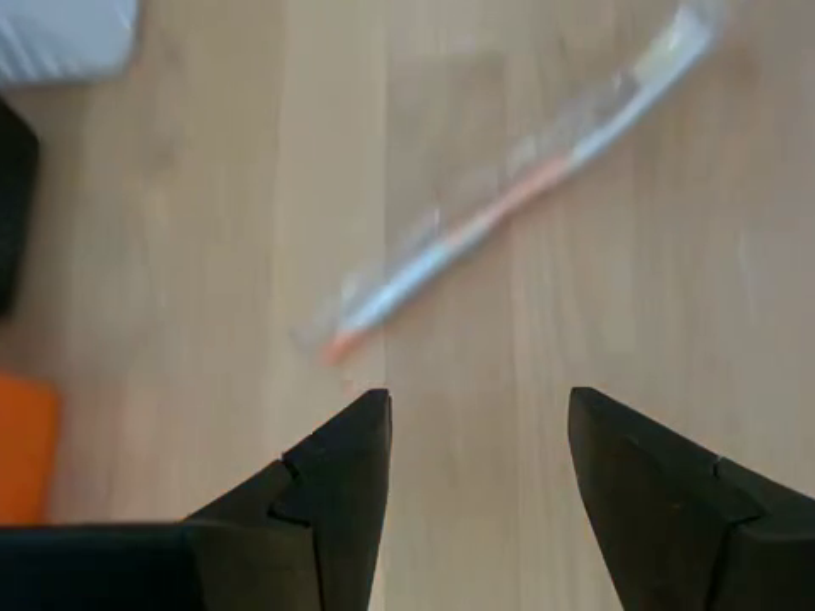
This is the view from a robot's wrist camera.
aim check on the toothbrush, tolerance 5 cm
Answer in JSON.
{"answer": false}
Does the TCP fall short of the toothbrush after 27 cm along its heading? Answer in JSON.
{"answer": false}
